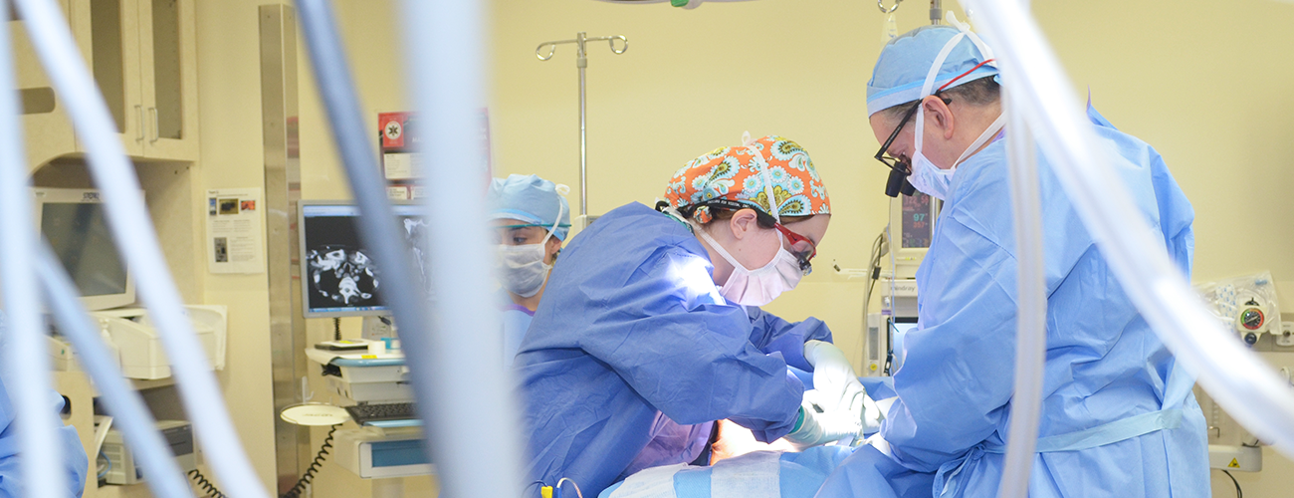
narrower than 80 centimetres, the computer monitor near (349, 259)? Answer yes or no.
yes
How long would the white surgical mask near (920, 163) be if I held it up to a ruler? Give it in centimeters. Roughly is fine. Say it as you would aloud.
twenty-seven centimetres
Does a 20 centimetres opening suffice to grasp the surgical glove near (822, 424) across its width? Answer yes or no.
yes
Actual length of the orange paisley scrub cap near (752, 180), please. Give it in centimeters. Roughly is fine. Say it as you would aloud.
twenty-seven centimetres
